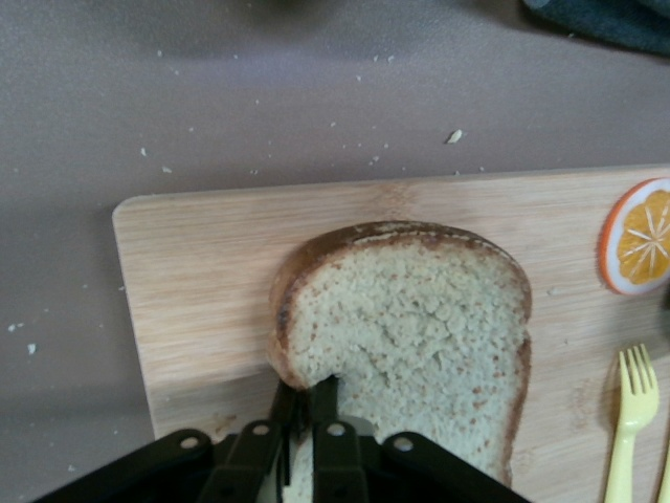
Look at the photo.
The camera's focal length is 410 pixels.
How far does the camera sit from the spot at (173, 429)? 15.7 cm, roughly.
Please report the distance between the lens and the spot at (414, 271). Depth: 14.4 cm.
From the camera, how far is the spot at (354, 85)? Roughly 15.5 cm from the viewpoint.
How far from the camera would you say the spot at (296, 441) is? About 14.7 cm from the camera.
